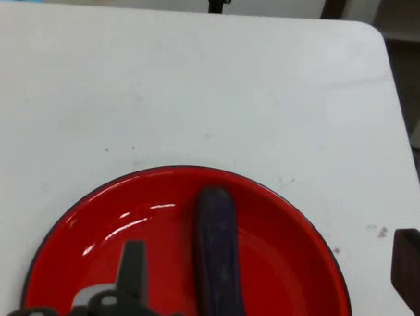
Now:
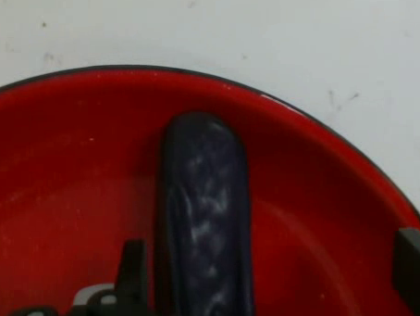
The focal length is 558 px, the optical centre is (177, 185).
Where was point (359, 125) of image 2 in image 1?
[295, 194]
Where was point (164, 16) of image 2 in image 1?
[193, 141]
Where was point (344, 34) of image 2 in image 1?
[287, 149]
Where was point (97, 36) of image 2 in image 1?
[159, 152]
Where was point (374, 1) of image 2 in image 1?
[303, 131]
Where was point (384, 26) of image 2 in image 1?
[308, 144]
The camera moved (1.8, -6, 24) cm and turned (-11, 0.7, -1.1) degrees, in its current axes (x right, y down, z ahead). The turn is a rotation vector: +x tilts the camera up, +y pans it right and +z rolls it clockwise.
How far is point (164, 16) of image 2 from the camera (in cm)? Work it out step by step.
In image 1: (193, 141)
Lens distortion: small
With the camera's turn undone = (193, 141) rotated by (11, -0.7, 1.1) degrees = (189, 30)
Parallax in x = 189 - 164 = 25 px
Pixels from centre = 189 - 177 = 12 px
Depth = (focal length * move right - pixels from centre * move ahead) / parallax = (558 * 1.8 - 12 * 24) / 25 = (1004.4 - 288) / 25 = 716.4 / 25 = 28.7 cm
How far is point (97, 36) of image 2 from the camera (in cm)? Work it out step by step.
In image 1: (159, 152)
Lens distortion: small
With the camera's turn undone = (159, 152) rotated by (11, -0.7, 1.1) degrees = (153, 41)
Parallax in x = 153 - 97 = 56 px
Pixels from centre = 153 - 177 = -24 px
Depth = (focal length * move right - pixels from centre * move ahead) / parallax = (558 * 1.8 - (-24) * 24) / 56 = (1004.4 - (-576)) / 56 = 1580.4 / 56 = 28.2 cm
